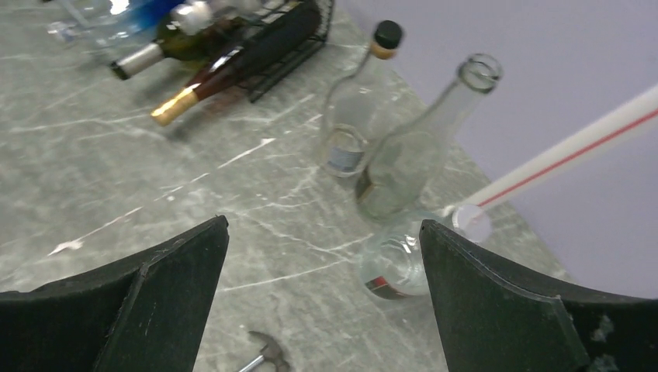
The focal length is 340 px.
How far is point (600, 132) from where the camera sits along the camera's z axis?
251 millimetres

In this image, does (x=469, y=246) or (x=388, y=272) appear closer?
(x=469, y=246)

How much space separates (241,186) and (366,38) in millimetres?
384

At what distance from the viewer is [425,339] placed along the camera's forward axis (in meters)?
0.46

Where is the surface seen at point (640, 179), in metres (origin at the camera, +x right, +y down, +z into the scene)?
(0.359, -0.006, 0.392)

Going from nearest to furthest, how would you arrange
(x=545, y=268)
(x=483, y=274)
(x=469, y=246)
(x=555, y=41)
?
(x=483, y=274), (x=469, y=246), (x=555, y=41), (x=545, y=268)

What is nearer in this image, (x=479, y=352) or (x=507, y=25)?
(x=479, y=352)

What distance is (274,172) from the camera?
51.6 centimetres

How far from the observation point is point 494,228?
544mm

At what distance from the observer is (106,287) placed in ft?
0.24

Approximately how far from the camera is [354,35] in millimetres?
653

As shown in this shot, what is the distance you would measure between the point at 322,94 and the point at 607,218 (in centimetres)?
46.0

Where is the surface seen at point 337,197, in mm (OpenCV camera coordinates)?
(4, 20, 519)

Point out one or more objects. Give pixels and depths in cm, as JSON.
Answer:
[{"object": "black cap", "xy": [388, 34], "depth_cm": 31.4}]

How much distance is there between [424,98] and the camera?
0.62m

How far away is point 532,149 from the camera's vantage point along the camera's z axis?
488mm

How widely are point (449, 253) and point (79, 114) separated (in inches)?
23.09

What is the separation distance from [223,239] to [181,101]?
39.9cm
